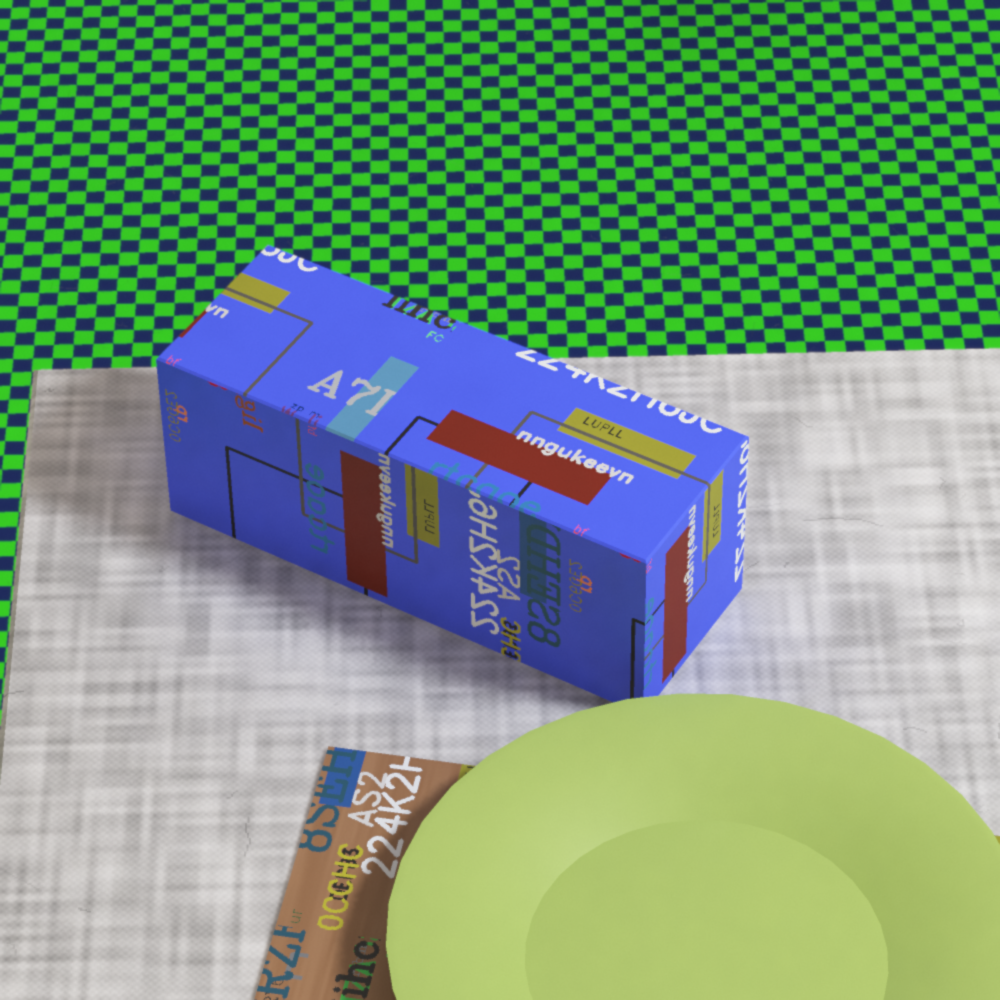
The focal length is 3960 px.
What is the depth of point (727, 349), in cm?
279.0
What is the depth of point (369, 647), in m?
1.322
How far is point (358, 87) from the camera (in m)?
3.004
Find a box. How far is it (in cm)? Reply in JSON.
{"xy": [455, 475], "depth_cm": 127.7}
